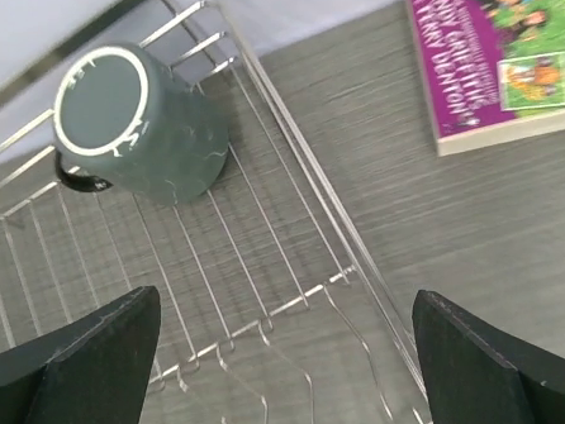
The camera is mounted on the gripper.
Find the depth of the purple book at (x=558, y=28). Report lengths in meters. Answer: 0.318 meters
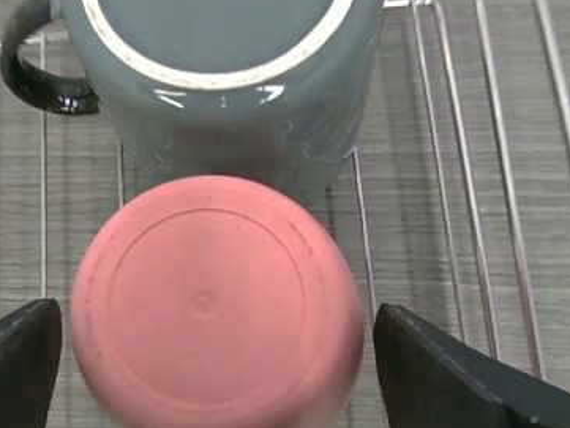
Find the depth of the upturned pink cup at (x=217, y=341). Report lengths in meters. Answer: 0.110 meters
